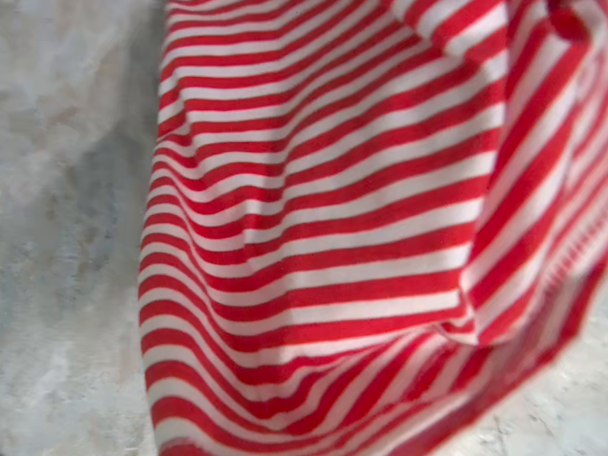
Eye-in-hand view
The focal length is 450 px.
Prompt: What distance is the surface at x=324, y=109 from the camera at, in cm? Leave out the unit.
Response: 18.3

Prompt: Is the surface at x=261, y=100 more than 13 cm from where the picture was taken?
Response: yes

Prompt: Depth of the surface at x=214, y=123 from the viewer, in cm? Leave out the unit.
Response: 18.4

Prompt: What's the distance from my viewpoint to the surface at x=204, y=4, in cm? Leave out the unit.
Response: 19.7

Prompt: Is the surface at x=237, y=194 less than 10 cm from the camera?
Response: no

